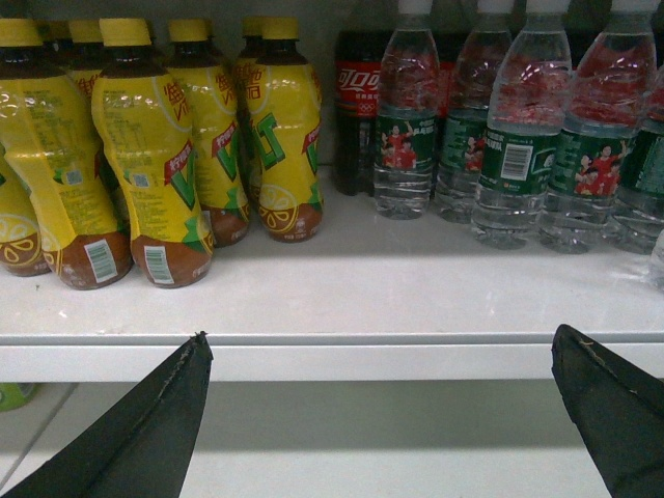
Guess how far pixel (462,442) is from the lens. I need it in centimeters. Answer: 51 cm
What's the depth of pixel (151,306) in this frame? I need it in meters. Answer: 0.33 m
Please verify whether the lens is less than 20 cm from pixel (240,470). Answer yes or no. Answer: No
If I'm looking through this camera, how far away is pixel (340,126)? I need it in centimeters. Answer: 49 cm
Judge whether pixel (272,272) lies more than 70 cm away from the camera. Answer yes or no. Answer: No
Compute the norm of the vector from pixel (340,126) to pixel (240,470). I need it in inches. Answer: 16 in
